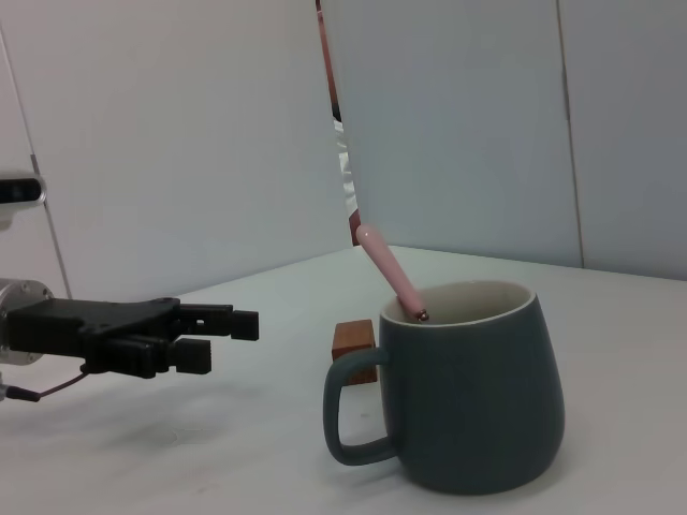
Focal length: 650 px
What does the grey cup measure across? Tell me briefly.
Approximately 11.7 cm.
